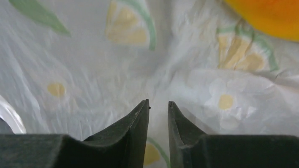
Figure out whether the mango near (274, 6) lies left or right of the hand.
Relative to the gripper, the mango near (274, 6) is on the right.
What depth would a depth sensor at the camera report for the mango near (274, 6)? (in mm) A rough figure will do.
The camera depth at the mango near (274, 6) is 153 millimeters.
